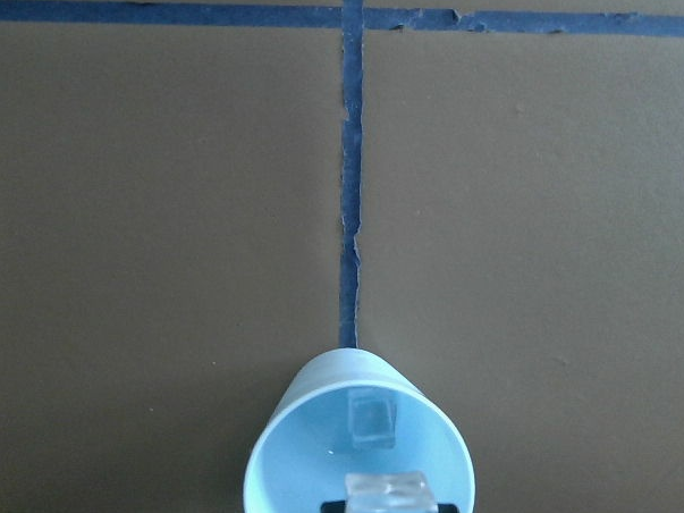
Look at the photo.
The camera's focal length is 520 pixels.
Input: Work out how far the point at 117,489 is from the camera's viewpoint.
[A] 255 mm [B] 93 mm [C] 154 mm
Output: A
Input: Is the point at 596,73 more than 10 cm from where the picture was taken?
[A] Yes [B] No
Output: A
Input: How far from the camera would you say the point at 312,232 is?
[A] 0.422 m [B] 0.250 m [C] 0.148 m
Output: B
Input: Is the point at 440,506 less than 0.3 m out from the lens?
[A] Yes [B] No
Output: A
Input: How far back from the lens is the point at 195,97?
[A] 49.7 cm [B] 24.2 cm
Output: B
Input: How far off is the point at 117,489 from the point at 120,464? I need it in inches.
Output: 0.5 in
